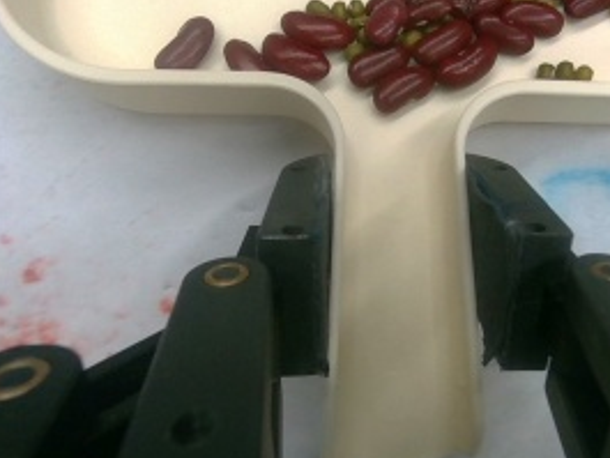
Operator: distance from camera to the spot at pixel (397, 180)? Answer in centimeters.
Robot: 10.8 centimeters.
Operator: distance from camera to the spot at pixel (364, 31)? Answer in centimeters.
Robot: 11.3 centimeters.
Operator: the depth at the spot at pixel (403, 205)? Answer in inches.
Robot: 4.2 inches.
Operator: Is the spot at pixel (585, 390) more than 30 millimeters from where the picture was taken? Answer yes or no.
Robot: Yes.
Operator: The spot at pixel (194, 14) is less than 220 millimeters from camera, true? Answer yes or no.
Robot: Yes.
